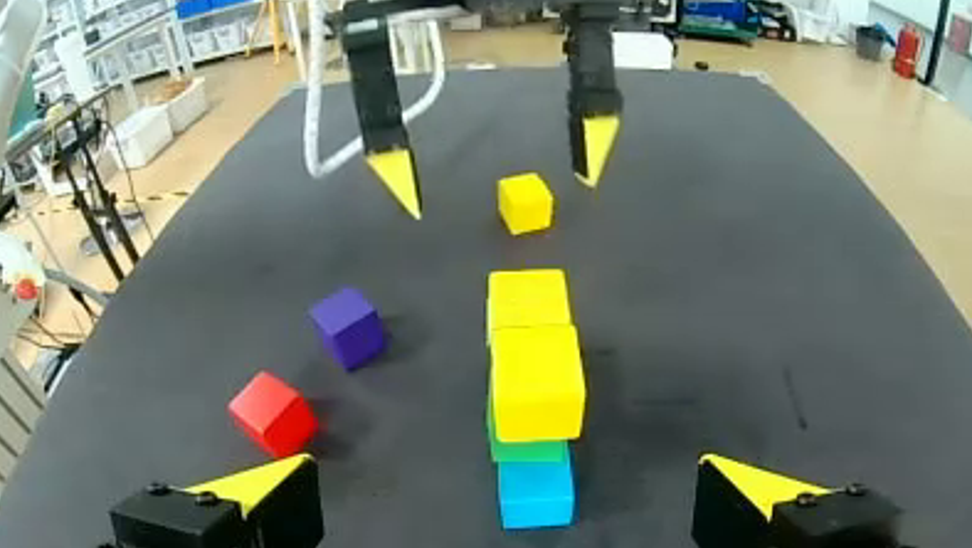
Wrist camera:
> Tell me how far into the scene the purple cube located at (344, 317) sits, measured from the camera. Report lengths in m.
0.28m
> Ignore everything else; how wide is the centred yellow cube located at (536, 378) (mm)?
30mm
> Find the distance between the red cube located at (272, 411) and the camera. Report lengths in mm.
229mm
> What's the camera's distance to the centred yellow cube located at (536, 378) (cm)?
17cm
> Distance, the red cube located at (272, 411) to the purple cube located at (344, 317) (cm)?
7cm
